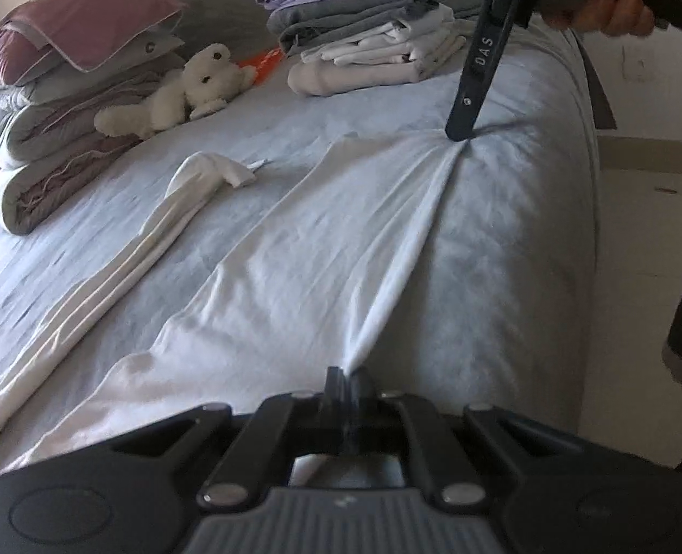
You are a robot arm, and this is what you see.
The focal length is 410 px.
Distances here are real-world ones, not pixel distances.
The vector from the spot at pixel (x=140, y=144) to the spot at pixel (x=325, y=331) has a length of 29.0 inches.
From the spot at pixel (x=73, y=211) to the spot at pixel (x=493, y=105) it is 26.0 inches.
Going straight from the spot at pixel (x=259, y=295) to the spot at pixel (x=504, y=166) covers 6.6 inches.
